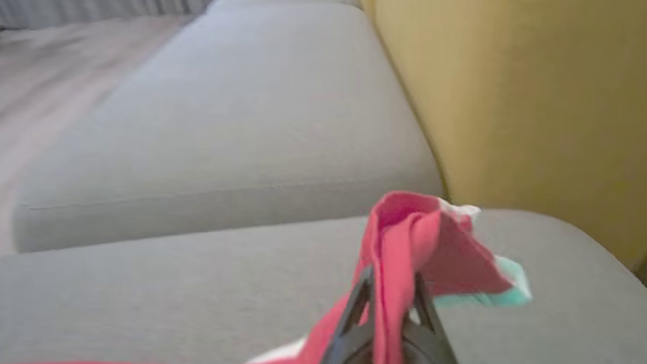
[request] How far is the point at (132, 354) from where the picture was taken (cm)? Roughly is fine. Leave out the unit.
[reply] 24
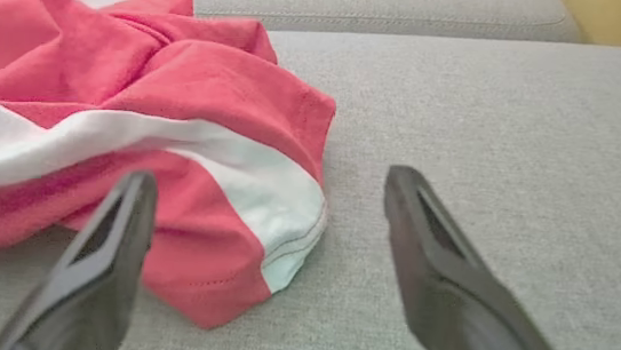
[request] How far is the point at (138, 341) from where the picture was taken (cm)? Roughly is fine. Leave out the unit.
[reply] 20
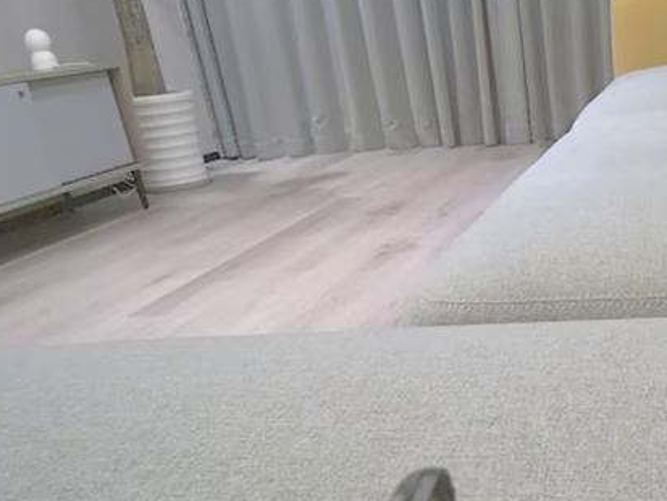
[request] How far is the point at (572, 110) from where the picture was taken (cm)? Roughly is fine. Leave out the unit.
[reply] 367
